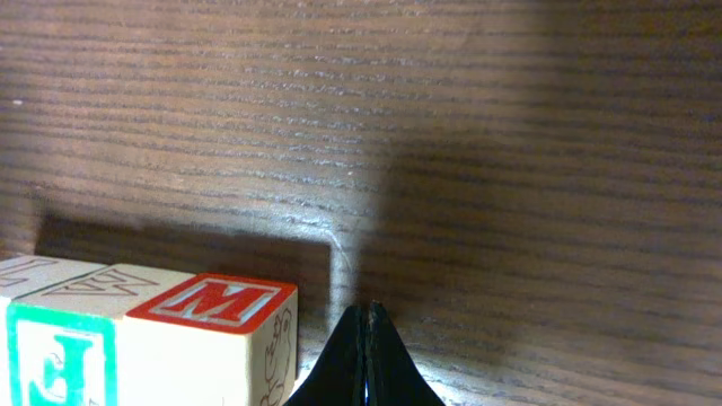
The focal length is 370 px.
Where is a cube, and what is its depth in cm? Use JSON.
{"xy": [209, 336], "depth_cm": 7.4}
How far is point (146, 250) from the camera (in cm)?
10.8
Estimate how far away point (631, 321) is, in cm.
8.5
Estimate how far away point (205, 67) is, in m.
0.099
